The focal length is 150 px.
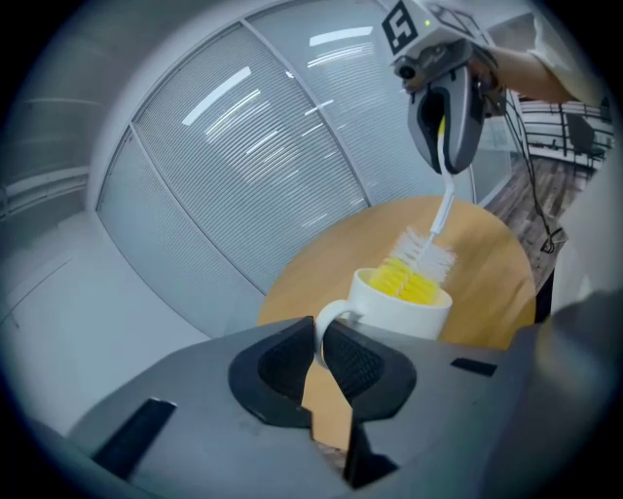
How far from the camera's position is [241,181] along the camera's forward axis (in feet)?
2.580

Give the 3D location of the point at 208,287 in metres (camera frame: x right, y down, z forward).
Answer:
(-0.888, 0.344, 1.063)

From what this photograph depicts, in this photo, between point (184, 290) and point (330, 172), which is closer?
point (330, 172)

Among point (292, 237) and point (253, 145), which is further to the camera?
point (292, 237)

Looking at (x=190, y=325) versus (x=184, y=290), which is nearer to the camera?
(x=184, y=290)

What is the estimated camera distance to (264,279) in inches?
42.66

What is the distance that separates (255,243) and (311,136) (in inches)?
29.60

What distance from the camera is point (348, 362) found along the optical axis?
73 mm

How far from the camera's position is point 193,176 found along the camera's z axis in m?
0.721

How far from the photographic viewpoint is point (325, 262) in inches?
25.36

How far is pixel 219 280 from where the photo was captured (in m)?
1.039

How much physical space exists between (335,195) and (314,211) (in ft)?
0.533

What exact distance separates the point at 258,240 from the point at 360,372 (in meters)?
0.980

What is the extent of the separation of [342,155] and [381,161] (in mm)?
256

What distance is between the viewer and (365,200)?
3.023ft

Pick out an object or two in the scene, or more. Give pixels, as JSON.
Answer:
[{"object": "cup", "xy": [400, 304]}]

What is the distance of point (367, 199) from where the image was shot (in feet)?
2.982

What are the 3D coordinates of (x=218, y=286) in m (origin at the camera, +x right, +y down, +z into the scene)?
(-0.783, 0.319, 1.062)
